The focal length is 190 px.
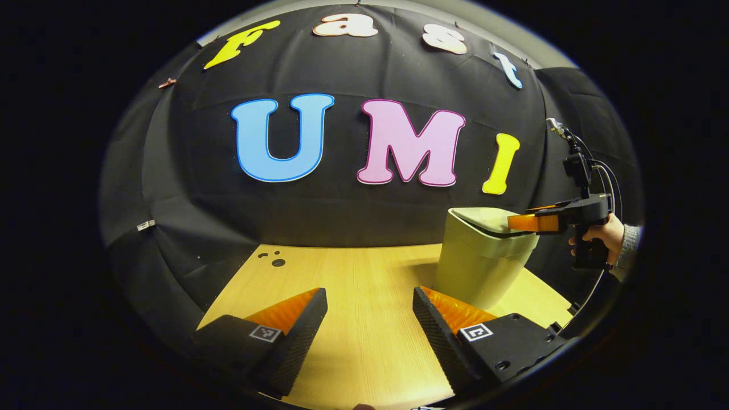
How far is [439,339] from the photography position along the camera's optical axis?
0.076m

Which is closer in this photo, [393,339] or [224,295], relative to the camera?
[393,339]

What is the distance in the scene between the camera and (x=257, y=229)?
2.041ft

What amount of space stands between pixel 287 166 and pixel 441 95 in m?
0.556

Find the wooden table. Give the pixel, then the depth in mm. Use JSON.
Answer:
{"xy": [353, 285], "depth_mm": 521}

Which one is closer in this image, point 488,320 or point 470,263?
point 488,320

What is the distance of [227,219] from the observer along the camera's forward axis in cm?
56.7

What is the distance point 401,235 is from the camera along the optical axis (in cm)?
69.3

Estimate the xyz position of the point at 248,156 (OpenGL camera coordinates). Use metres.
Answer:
(-0.366, 0.194, -0.461)

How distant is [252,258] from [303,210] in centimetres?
32.6

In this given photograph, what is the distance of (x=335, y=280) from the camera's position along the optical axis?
538 millimetres

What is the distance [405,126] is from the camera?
483mm

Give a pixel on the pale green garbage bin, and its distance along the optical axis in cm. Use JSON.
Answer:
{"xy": [481, 265], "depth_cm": 29.4}

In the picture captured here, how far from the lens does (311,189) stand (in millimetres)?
558

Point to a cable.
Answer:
[598, 171]

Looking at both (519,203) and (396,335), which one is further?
(519,203)

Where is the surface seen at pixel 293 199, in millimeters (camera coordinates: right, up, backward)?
(-239, 46, -570)

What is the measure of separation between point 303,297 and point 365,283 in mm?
442

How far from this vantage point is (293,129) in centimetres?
45.0

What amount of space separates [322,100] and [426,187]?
1.505ft
